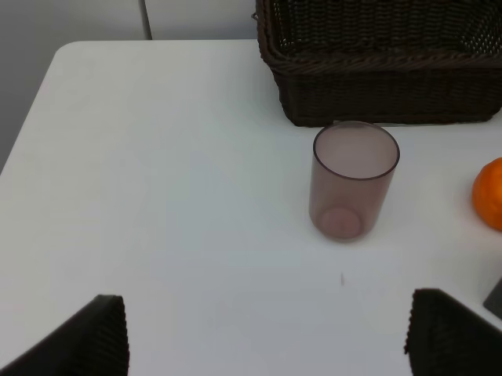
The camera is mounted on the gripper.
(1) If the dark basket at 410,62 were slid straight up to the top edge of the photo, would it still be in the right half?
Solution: Yes.
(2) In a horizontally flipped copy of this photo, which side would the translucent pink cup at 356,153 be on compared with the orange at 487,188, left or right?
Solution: Right.
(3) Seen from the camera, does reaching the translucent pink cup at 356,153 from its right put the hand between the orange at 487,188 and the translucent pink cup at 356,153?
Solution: Yes.
